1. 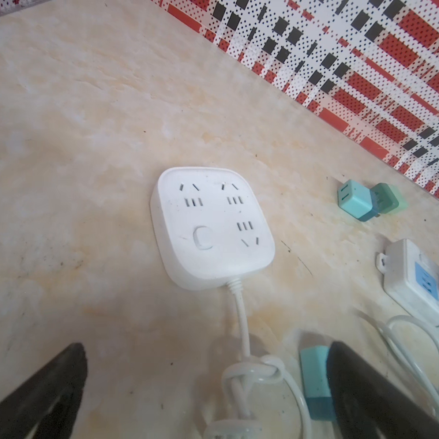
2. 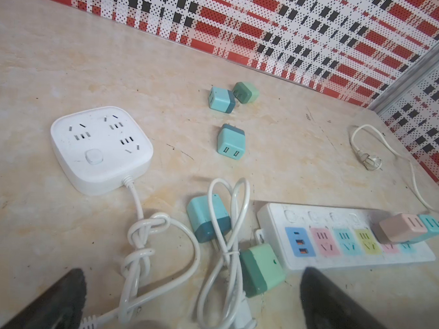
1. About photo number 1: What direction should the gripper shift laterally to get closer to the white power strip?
Right
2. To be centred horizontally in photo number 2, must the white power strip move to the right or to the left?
Left
